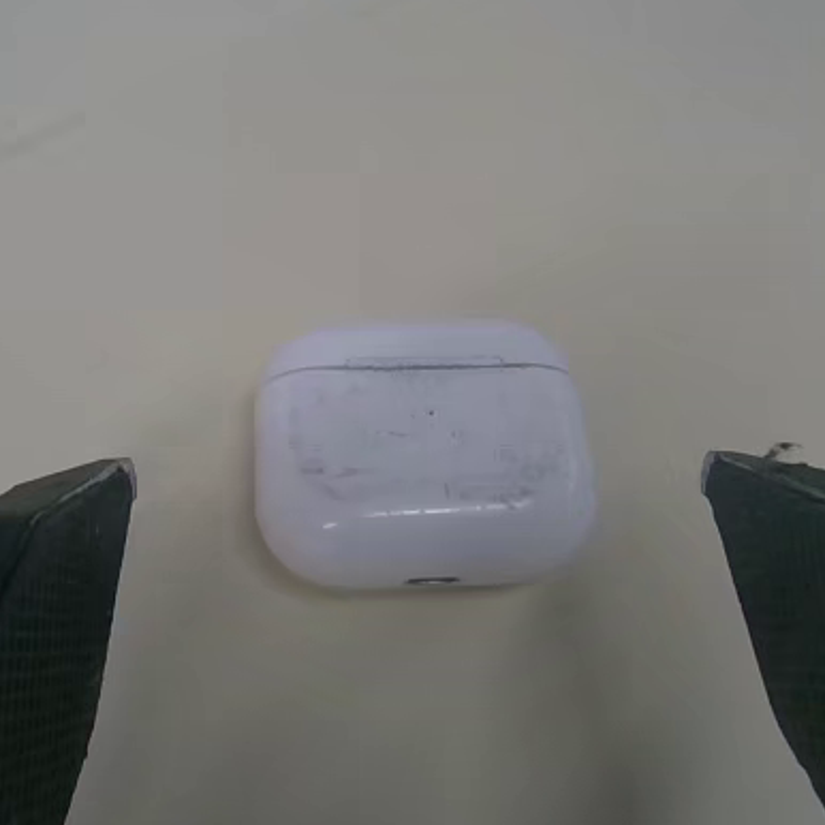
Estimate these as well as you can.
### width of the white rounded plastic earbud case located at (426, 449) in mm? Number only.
49

